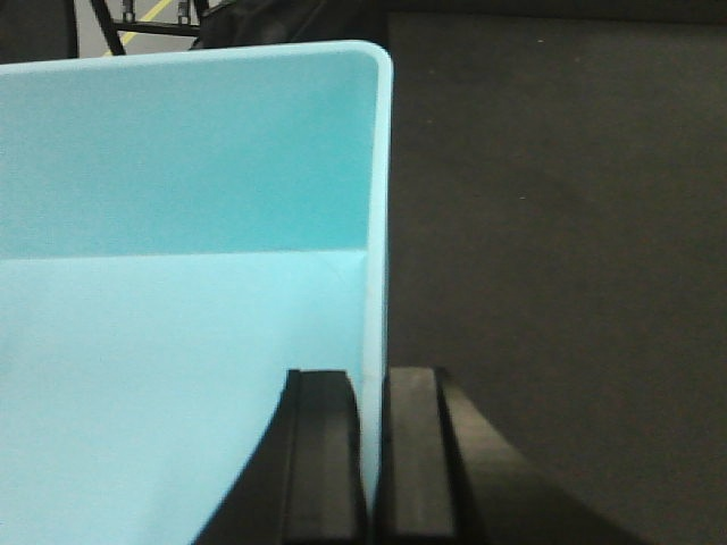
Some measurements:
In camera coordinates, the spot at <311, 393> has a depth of 10.3 centimetres.
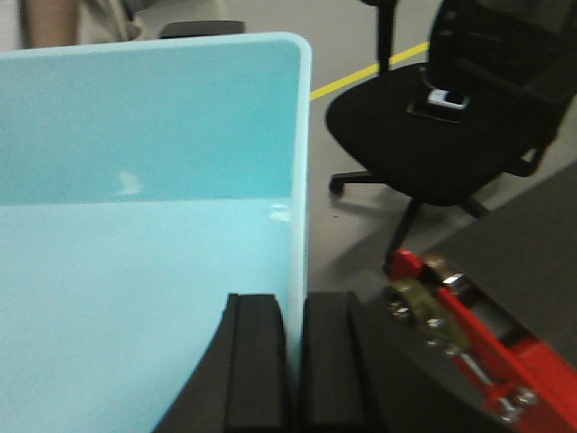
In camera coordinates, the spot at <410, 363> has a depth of 8.2 centimetres.
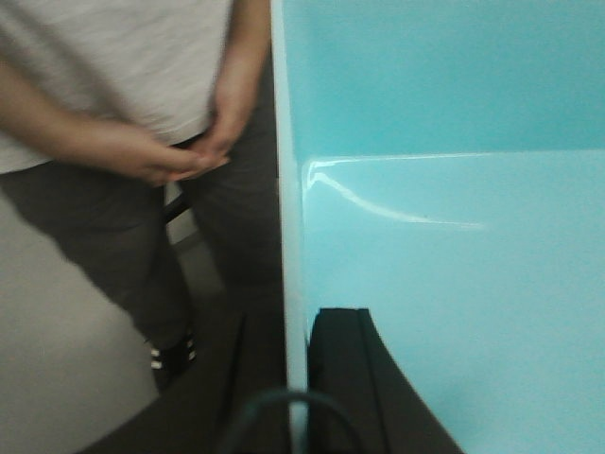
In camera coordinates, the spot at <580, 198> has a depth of 22.2 centimetres.
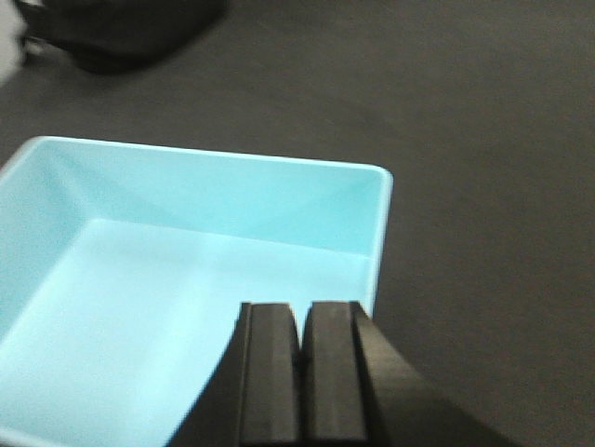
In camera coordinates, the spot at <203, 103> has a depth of 63.1 centimetres.
